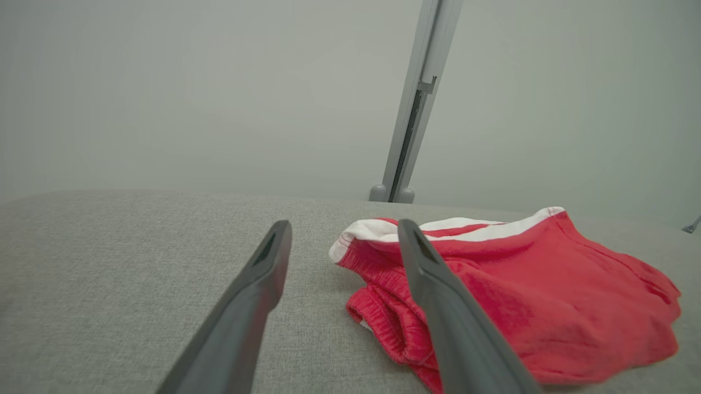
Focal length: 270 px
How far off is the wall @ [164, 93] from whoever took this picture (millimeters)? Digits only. 530
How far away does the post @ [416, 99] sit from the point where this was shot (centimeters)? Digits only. 60.7
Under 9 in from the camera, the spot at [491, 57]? No.
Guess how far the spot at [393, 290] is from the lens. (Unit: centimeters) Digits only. 17.4
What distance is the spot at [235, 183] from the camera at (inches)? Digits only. 25.8
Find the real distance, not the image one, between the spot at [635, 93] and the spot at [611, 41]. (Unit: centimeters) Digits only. 16.1
